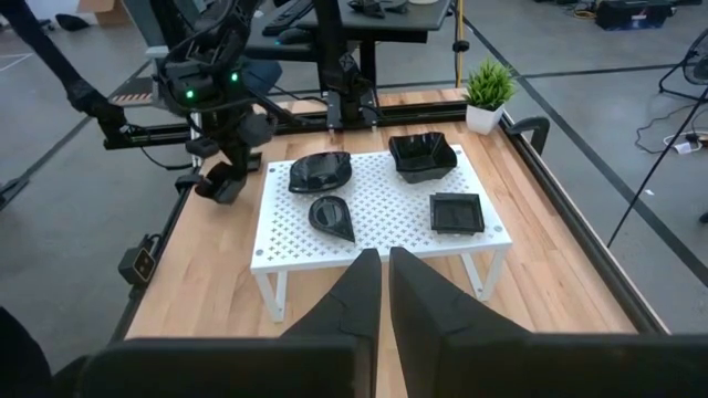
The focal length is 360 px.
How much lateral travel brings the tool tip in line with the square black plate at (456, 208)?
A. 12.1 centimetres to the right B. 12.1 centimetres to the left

A

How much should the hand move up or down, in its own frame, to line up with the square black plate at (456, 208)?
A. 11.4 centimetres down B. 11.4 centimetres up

A

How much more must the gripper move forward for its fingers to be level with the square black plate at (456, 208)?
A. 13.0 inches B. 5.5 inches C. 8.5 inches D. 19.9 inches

A

